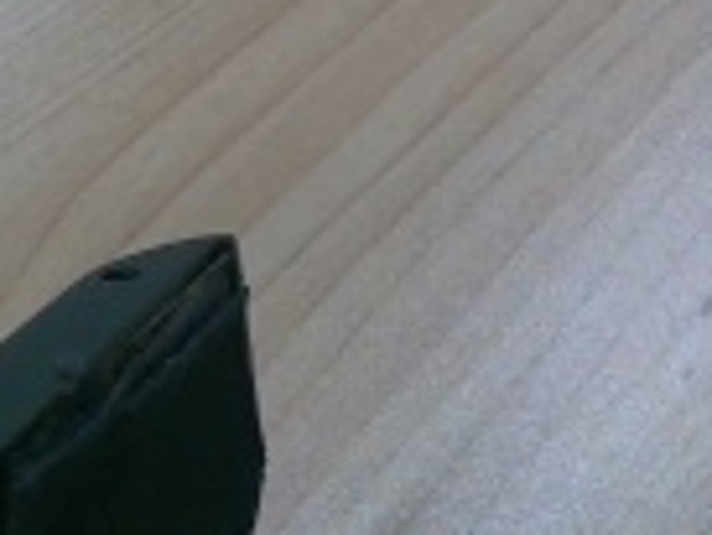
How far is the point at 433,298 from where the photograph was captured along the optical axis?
0.143 metres

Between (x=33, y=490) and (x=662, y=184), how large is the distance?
3.80 inches

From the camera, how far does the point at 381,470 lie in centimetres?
13.3

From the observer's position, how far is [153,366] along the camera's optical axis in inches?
3.42

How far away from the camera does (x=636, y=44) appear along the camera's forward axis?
15.9 cm

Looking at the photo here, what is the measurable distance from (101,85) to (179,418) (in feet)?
0.298

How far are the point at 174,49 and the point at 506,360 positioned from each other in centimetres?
7.0

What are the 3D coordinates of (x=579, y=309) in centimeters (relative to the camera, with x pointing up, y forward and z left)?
(-0.5, 13.8, -2.8)

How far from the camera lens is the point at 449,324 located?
0.141 meters

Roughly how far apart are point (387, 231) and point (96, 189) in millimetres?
40

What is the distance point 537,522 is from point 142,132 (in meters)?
0.078

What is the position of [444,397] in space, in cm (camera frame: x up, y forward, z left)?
(-1.5, 13.6, -1.1)

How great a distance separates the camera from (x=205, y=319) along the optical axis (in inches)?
3.77

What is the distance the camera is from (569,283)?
0.140 m

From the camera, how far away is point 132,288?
3.66 inches

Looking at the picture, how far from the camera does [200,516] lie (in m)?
0.094

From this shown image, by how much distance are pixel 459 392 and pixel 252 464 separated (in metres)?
0.037

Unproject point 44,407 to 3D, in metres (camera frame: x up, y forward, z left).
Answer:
(-0.009, 0.077, 0.019)
